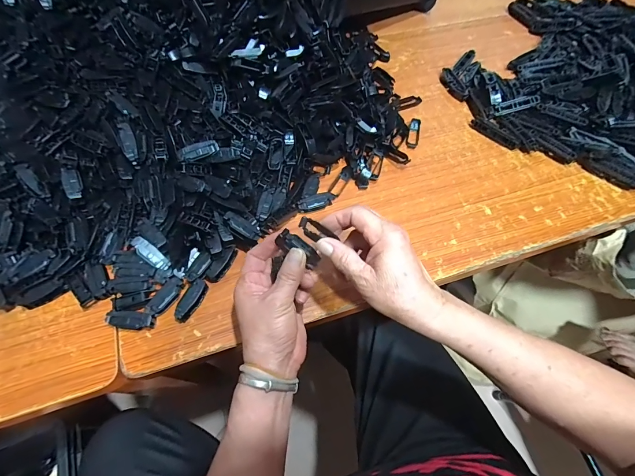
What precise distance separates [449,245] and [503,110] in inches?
10.92

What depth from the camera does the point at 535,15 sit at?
26.21 inches

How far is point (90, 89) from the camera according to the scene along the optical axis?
418 mm

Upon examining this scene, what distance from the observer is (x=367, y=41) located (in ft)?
2.025

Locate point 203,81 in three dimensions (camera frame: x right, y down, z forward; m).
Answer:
(-0.164, -0.226, 0.464)

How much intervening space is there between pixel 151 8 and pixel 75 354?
483 millimetres

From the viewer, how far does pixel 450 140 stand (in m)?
0.515

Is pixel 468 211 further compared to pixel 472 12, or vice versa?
pixel 472 12

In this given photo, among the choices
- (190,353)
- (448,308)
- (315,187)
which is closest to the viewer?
(448,308)

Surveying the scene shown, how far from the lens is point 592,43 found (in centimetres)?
59.4

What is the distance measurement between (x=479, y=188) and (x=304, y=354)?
350 millimetres

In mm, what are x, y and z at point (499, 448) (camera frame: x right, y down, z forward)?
(231, 267, 410)

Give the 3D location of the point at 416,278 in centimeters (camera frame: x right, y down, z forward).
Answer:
(8.6, 3.6, 28.2)

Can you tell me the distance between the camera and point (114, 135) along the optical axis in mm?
389

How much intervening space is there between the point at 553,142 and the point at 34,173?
70.3 centimetres

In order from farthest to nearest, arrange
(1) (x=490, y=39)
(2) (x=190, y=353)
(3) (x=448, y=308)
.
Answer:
(1) (x=490, y=39) → (2) (x=190, y=353) → (3) (x=448, y=308)

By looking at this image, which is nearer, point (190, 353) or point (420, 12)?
point (190, 353)

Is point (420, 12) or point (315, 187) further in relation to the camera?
point (420, 12)

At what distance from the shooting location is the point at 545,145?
0.495 m

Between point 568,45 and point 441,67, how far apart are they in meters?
0.254

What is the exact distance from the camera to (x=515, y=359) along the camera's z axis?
273 millimetres

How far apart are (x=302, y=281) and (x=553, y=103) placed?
50.6 cm

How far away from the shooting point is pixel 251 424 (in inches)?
10.84
